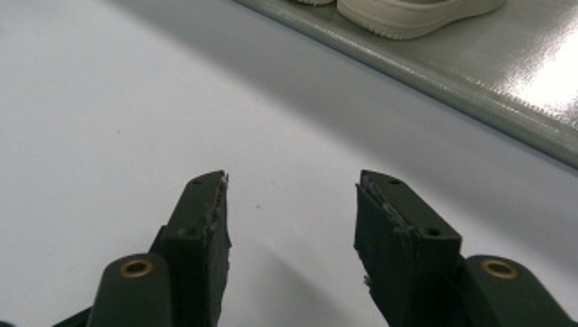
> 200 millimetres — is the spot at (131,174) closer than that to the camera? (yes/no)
yes
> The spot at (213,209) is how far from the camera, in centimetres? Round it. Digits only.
8
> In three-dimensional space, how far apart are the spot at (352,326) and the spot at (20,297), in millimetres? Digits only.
103
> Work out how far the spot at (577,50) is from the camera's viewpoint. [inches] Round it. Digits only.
10
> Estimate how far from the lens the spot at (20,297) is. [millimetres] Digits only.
111
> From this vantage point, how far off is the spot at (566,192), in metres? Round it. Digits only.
0.17
